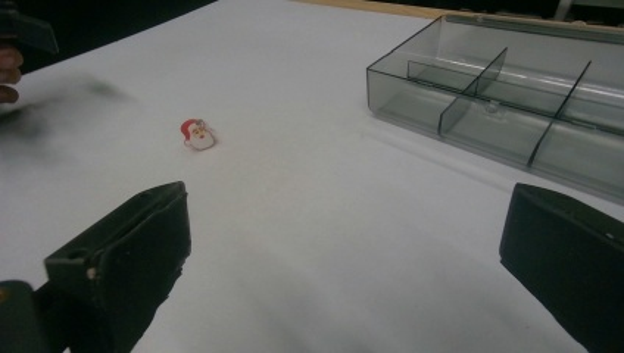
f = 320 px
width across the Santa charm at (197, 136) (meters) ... 0.021
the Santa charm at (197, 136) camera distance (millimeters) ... 258
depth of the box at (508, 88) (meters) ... 0.260
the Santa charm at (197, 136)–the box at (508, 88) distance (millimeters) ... 256
